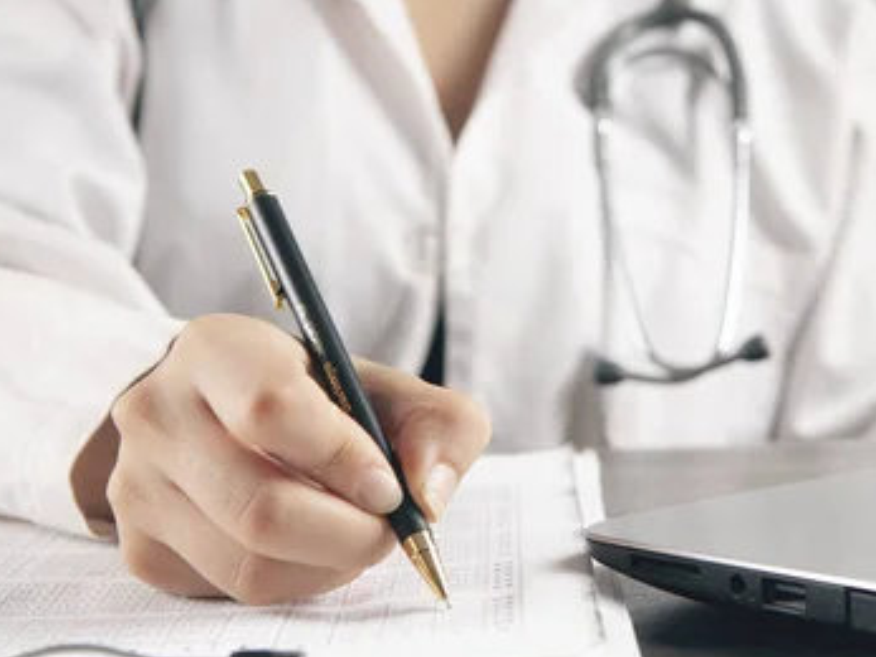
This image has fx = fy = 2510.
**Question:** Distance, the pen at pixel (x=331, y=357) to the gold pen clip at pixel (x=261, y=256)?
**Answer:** 5 centimetres.

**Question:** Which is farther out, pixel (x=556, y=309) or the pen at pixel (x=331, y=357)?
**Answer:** Pixel (x=556, y=309).

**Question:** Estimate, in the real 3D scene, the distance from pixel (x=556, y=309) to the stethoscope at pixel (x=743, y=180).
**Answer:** 12 centimetres.

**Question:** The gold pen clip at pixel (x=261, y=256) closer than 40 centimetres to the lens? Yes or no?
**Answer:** No.

